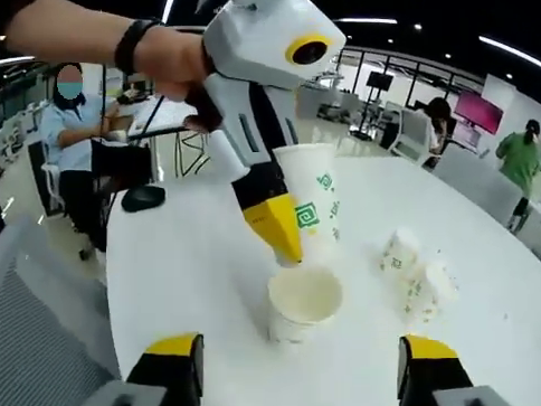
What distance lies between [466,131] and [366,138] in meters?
2.190

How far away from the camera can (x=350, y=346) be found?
0.784 feet

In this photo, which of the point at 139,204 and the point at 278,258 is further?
the point at 139,204

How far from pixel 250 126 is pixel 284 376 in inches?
9.61

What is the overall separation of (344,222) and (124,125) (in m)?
1.479

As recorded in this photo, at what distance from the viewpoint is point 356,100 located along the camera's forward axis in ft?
14.919

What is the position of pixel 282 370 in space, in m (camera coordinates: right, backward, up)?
(0.008, -0.209, -0.183)

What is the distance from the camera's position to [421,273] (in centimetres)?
25.7

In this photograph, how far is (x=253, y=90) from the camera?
0.525ft

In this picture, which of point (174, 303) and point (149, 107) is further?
point (149, 107)

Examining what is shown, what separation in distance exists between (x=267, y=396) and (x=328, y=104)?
5107 millimetres

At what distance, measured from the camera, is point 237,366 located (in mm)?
210

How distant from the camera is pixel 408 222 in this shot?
0.506 metres

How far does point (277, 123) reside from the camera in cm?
16.9

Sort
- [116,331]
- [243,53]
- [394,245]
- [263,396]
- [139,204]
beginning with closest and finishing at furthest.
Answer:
1. [243,53]
2. [263,396]
3. [116,331]
4. [394,245]
5. [139,204]

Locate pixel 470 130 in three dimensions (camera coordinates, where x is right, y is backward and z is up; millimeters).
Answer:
(2259, -1896, 933)

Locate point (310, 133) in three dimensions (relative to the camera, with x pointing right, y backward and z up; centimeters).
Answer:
(62.3, -367.8, 114.1)

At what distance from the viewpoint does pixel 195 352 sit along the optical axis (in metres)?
0.082

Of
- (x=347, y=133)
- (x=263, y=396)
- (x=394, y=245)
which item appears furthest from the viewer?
(x=347, y=133)

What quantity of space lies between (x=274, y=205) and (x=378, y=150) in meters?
3.989

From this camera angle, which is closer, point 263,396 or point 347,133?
point 263,396

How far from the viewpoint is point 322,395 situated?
0.184m

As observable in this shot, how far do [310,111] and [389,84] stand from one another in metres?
1.761
